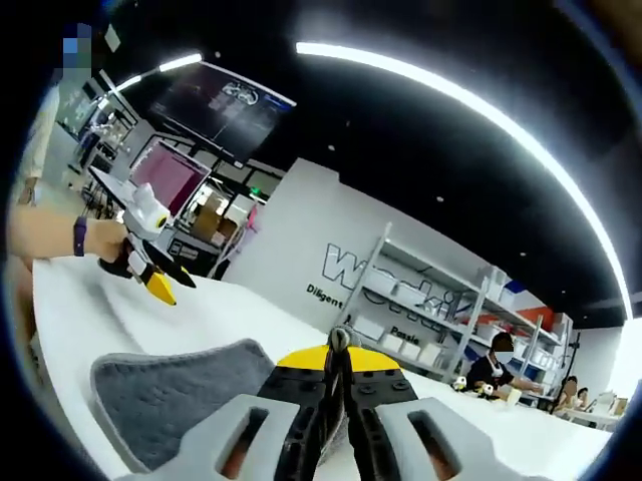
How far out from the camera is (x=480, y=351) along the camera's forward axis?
2444mm

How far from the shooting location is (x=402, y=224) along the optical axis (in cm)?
303.5

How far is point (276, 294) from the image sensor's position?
2726 mm

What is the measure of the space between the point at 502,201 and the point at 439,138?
3.765 feet

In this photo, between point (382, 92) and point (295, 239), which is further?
point (295, 239)

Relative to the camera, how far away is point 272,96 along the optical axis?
0.638m

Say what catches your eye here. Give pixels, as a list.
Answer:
- counter (90,306)
- towel (171,396)

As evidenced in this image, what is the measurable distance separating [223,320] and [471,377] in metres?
1.961

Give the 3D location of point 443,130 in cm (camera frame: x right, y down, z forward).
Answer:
(113.2, -124.1, 172.9)

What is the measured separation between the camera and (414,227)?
3036mm

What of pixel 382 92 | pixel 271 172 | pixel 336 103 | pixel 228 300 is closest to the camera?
pixel 228 300

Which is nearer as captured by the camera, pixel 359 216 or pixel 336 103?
pixel 336 103

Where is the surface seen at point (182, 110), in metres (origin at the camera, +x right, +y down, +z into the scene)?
(-0.583, -0.538, 0.521)

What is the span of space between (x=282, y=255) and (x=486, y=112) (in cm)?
272.0

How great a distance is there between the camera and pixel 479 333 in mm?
2358

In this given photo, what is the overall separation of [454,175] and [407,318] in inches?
77.52

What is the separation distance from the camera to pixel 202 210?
2.844 metres

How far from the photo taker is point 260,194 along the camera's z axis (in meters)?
3.614
